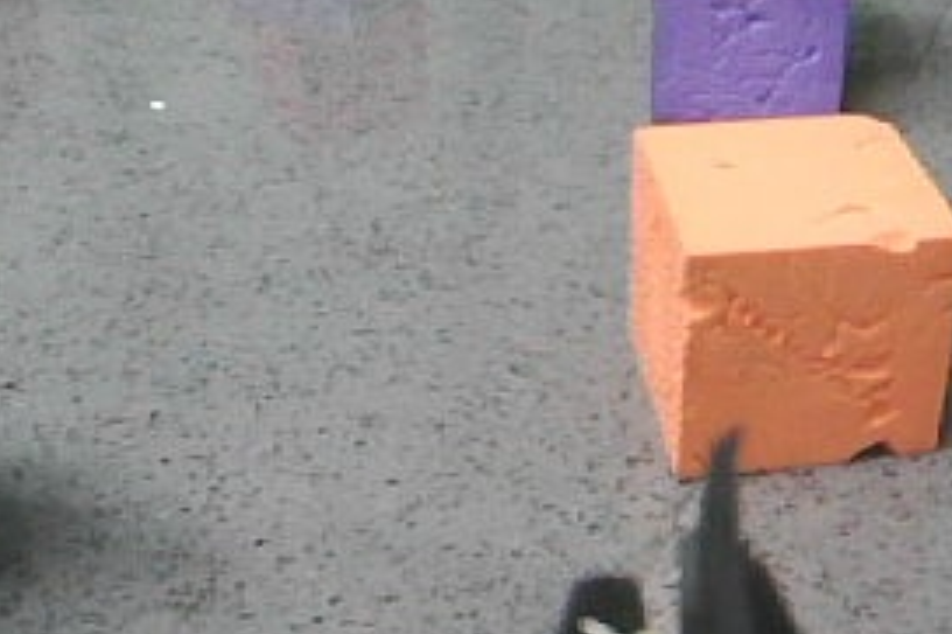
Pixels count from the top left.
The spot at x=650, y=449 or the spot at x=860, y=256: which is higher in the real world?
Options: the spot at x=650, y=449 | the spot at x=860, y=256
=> the spot at x=860, y=256
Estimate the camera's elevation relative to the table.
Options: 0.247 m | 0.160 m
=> 0.247 m
